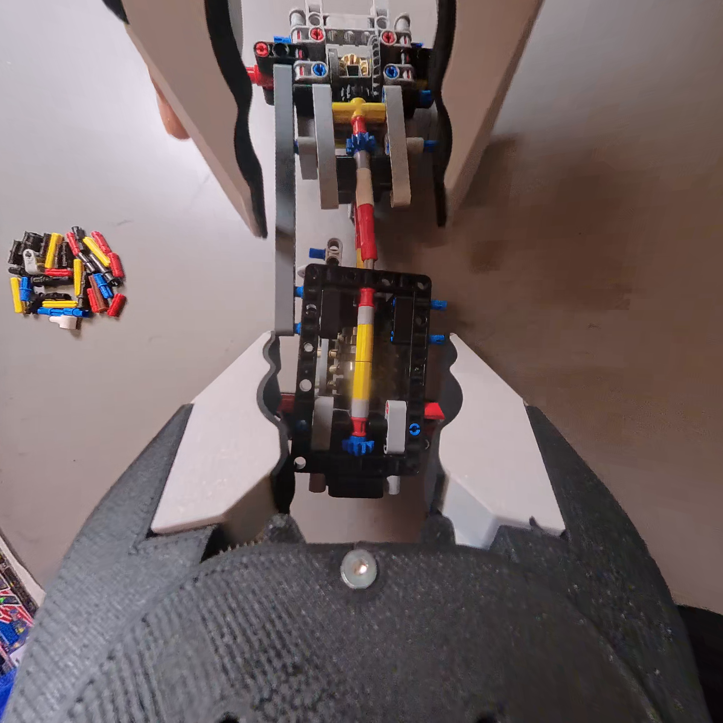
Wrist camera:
Need to know the nearer one: point (452, 64) or point (592, 360).
a: point (452, 64) b: point (592, 360)
a

Need to know the nearer one: point (127, 45) or point (677, 650).
a: point (677, 650) b: point (127, 45)
a

the depth at point (43, 353)?
a: 12.3 centimeters b: 20.5 centimeters
b

Tell me the distance from the viewpoint to point (71, 273).
a: 19.9 centimeters b: 35.6 centimeters
a

